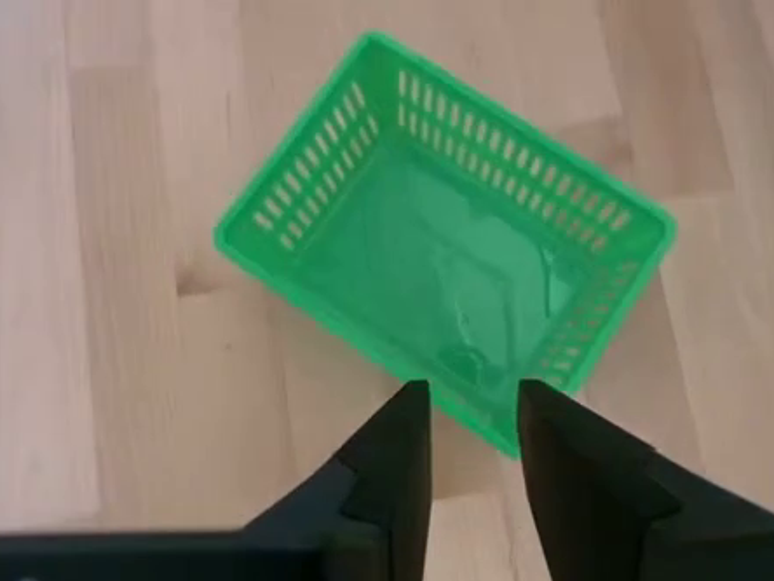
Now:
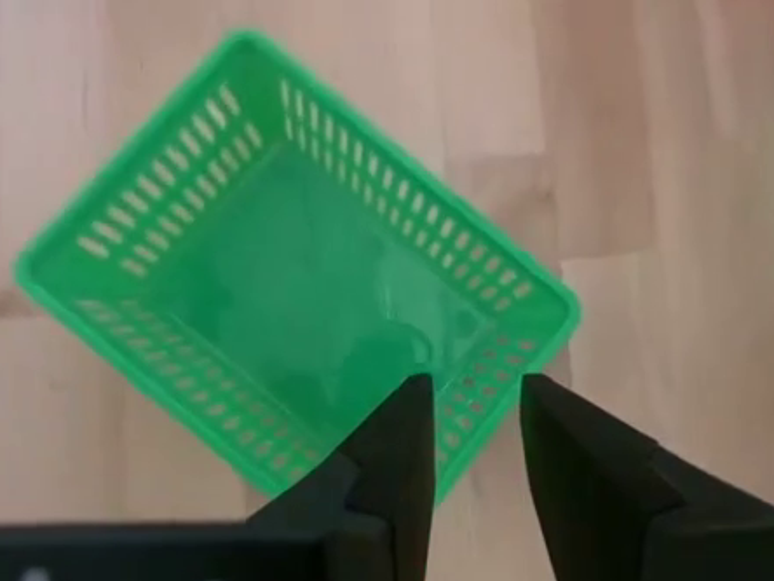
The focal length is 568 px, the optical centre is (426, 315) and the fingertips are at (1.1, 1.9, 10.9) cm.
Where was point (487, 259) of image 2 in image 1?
[587, 198]
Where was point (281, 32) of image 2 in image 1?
[396, 31]
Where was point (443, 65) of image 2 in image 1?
[524, 49]
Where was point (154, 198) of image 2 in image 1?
[305, 179]
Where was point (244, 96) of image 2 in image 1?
[368, 90]
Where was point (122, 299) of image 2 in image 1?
[280, 269]
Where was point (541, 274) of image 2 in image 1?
[639, 201]
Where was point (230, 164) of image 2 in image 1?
[356, 151]
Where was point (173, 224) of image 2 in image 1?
[315, 204]
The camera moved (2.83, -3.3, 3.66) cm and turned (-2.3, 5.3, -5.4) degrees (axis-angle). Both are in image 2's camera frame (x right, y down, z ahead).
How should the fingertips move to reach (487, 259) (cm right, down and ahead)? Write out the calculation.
Match in image 1: (587, 198)
Lens distortion: small
Corrected for the turn = (587, 198) rotated by (2.3, -5.3, 5.4) degrees = (544, 190)
Disparity in y = 190 - 259 = -69 px
Pixels from centre = 190 - 315 = -125 px
Depth = (focal length * move down - pixels from centre * move ahead) / disparity = (568 * (-3.3) - (-125) * 3.66) / (-69) = (-1874.4 - (-457.5)) / (-69) = -1416.9 / (-69) = 20.5 cm
Right of the camera = (x - centre x) * depth / focal length = (487 - 426) * 20.5 / 568 = 2.2 cm
Down from the camera = (y - centre y) * depth / focal length = (259 - 315) * 20.5 / 568 = -2.0 cm
From the fingertips = (right, down, depth) - fingertips = (2.2, -2.0, 20.5) - (1.1, 1.9, 10.9) = (1.1, -3.9, 9.6) cm
Between the fingers? no
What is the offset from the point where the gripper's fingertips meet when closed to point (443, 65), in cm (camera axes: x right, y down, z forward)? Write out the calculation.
Match in image 1: (524, 49)
Lens distortion: small
Corrected for the turn = (524, 49) rotated by (2.3, -5.3, 5.4) degrees = (498, 33)
Disparity in x = 498 - 443 = 55 px
Pixels from centre = 498 - 426 = 72 px
Depth = (focal length * move right - pixels from centre * move ahead) / disparity = (568 * 2.83 - 72 * 3.66) / 55 = (1607.44 - 263.52) / 55 = 1343.92 / 55 = 24.4 cm
Right of the camera = (x - centre x) * depth / focal length = (443 - 426) * 24.4 / 568 = 0.7 cm
Down from the camera = (y - centre y) * depth / focal length = (65 - 315) * 24.4 / 568 = -10.7 cm
From the fingertips = (right, down, depth) - fingertips = (0.7, -10.7, 24.4) - (1.1, 1.9, 10.9) = (-0.4, -12.6, 13.5) cm
Between the fingers? no
